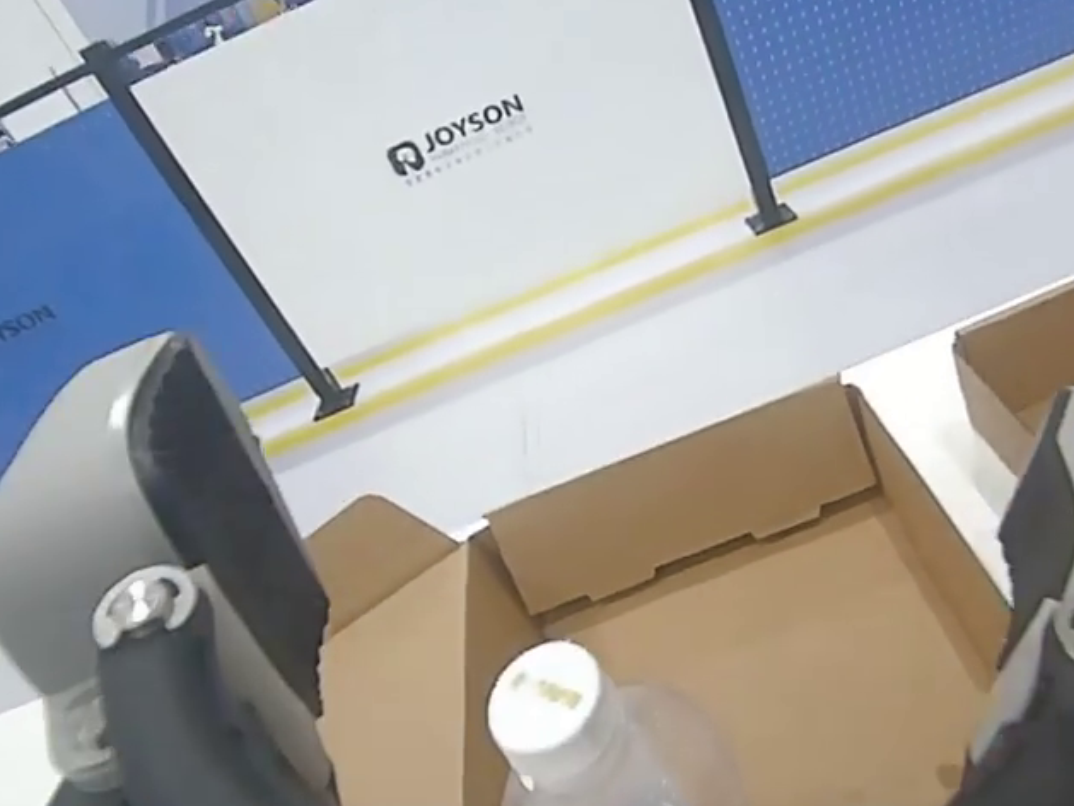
Q: Check whether the width of the white cap at <550, 707> is under 4 cm.
A: yes
Q: Tell me how far into the scene the white cap at <550, 707> sits, measured from the camera. Give it in centimeters.
A: 19.2 cm
